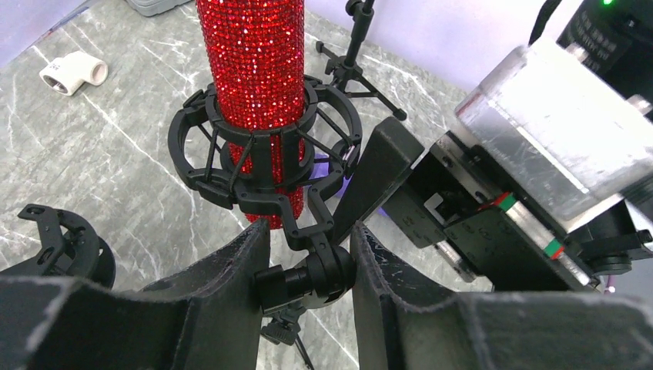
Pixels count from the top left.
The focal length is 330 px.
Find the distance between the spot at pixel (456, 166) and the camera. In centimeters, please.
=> 14.3
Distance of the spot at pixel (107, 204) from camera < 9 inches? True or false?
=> false
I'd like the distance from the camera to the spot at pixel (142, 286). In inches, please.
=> 14.0
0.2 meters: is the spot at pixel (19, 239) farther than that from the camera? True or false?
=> true
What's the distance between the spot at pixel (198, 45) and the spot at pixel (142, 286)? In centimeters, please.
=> 36.2
